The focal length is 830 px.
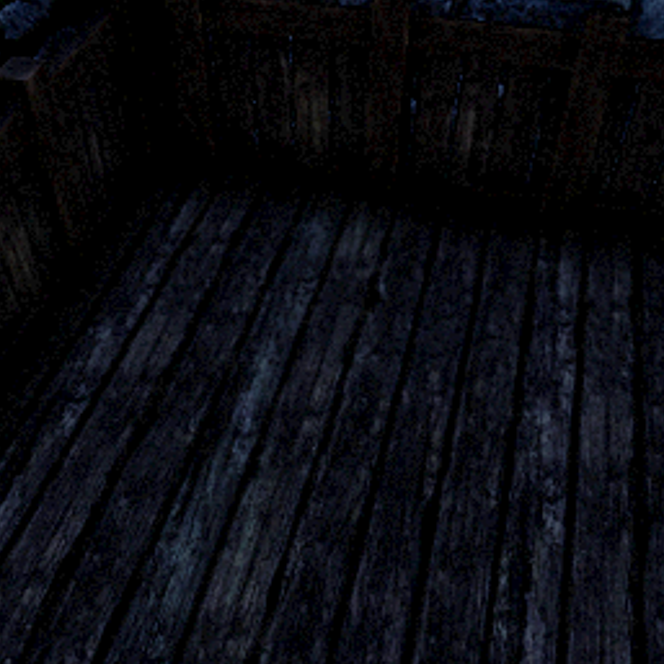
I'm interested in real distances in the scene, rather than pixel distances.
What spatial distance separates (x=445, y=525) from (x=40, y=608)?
4.93ft

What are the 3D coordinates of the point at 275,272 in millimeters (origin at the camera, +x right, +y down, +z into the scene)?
(-291, -281, 4142)

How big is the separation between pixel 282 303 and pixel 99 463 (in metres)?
1.19

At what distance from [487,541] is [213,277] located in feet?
6.17

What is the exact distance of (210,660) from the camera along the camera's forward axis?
2.71m

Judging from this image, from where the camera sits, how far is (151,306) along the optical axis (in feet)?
13.0

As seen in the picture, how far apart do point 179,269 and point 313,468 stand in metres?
1.38

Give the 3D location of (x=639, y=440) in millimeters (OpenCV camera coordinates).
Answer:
(1263, 462, 3440)

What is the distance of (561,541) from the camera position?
3072 millimetres

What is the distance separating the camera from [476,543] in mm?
3055

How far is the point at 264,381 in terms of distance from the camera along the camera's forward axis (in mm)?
3616

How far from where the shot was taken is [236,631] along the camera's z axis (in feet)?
9.14

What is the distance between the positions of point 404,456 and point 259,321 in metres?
1.00

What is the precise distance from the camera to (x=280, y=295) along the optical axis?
4.01 meters

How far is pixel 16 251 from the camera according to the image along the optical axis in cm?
354

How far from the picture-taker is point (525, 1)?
374cm

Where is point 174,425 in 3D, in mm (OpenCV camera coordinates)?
(-666, 402, 3430)

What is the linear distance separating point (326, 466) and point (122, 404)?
93cm
